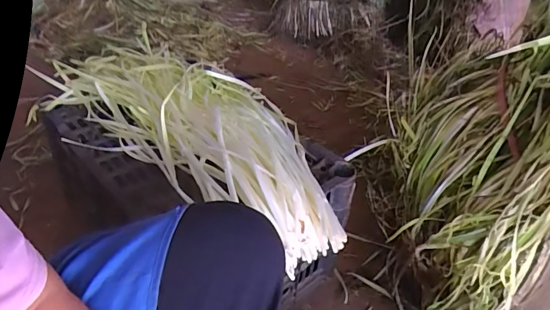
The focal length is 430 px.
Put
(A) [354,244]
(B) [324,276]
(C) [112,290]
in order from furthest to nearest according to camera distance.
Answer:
(A) [354,244], (B) [324,276], (C) [112,290]

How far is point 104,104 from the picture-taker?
76.7 cm

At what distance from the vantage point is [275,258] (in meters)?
0.403

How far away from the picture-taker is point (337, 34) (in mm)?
1728

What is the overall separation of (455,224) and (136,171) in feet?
1.608

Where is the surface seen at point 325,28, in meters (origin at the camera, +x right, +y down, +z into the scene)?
(0.191, -0.476, 1.626)

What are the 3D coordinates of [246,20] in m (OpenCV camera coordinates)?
(-0.131, -0.618, 1.987)

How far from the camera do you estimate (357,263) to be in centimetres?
93.0

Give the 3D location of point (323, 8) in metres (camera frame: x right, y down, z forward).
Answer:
(0.178, -0.535, 1.572)

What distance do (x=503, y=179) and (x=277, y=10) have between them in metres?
1.327

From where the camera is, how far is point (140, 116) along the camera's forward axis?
727 millimetres

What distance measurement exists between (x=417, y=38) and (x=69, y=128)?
150.8 centimetres

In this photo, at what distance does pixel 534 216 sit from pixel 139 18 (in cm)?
150.1

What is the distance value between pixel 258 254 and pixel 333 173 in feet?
1.056

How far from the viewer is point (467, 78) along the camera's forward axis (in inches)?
28.81

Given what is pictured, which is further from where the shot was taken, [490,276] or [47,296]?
[490,276]

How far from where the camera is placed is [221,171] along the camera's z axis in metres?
0.628

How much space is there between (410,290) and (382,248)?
4.58 inches

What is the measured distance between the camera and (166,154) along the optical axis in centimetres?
68.1

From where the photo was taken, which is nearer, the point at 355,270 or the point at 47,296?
the point at 47,296

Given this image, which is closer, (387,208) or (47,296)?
(47,296)

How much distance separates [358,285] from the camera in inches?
34.74

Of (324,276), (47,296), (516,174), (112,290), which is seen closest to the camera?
(47,296)
